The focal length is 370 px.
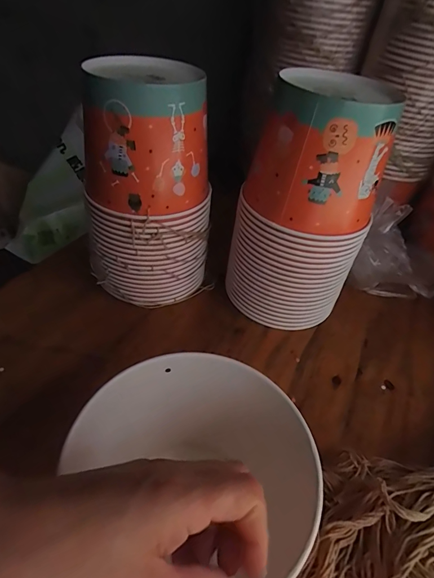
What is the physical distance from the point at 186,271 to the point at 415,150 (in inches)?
15.33

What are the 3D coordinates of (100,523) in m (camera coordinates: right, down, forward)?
(-0.049, 0.098, 0.153)

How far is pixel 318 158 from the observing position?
0.355 m

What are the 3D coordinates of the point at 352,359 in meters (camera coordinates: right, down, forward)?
(0.176, 0.091, 0.478)

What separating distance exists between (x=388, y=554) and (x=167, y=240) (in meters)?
0.363

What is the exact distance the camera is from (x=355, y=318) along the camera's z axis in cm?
53.2

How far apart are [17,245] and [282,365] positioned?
0.720m

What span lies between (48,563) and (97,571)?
19mm

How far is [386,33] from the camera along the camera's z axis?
49.7 cm

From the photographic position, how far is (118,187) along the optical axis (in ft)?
1.317

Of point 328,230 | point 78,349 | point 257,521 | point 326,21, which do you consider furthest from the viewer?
point 326,21

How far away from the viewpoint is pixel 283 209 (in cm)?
39.5

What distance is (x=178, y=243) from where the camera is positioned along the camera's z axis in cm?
45.9

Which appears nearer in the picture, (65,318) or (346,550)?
(346,550)

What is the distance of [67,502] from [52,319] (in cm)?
35.2

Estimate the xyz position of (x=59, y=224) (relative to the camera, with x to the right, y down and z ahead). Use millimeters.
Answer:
(-374, -153, 872)

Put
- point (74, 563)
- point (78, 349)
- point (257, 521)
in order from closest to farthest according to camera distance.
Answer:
point (74, 563) < point (257, 521) < point (78, 349)

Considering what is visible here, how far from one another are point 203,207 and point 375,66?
324 mm

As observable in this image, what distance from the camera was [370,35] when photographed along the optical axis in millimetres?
528

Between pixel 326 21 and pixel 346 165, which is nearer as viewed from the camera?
pixel 346 165

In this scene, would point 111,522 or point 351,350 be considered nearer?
point 111,522

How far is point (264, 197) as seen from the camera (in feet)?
1.331

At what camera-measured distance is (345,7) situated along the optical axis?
1.584 feet
